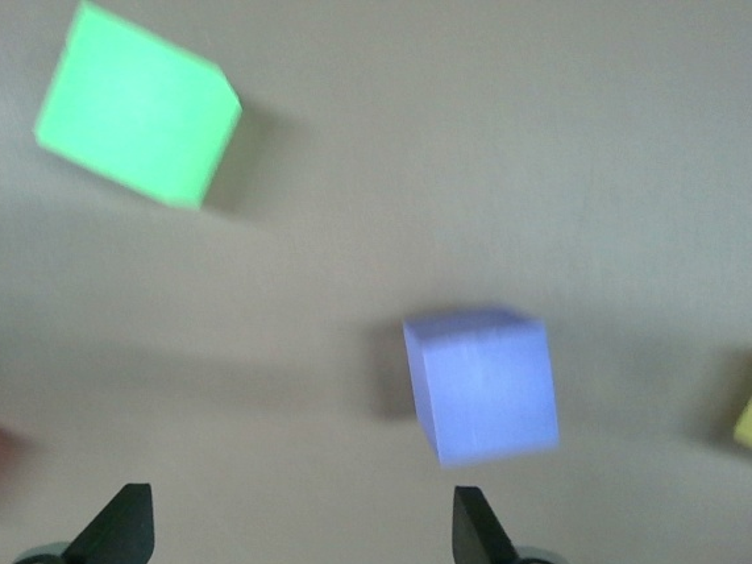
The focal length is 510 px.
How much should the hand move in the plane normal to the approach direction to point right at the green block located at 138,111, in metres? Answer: left: 0.073 metres, up: 0.147 metres
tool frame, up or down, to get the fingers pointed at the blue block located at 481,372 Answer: up
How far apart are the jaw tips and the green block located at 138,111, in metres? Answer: 0.176 metres
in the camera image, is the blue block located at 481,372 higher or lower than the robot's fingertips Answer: higher
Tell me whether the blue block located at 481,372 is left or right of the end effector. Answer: right
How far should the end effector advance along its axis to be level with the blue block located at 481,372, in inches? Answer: 3.0 inches
